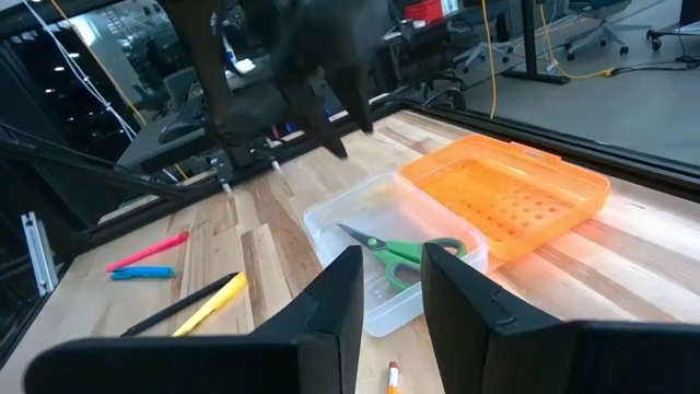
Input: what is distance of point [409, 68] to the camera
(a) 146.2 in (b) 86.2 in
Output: (a) 146.2 in
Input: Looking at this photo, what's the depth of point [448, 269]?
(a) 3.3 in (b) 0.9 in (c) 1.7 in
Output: (a) 3.3 in
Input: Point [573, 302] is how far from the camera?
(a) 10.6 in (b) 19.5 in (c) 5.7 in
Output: (a) 10.6 in
